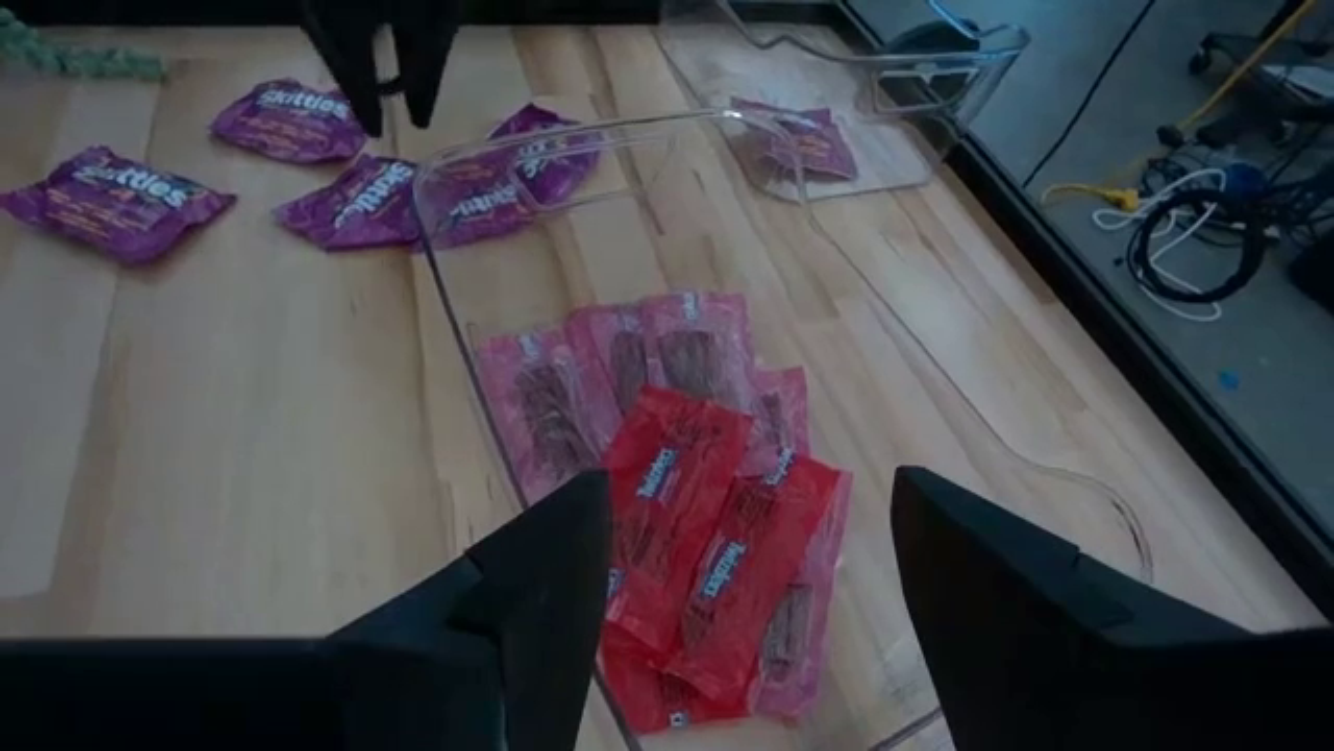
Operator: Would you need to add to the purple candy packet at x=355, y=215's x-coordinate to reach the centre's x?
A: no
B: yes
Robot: B: yes
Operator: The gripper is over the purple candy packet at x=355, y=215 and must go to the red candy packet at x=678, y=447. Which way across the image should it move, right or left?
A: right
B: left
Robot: A: right
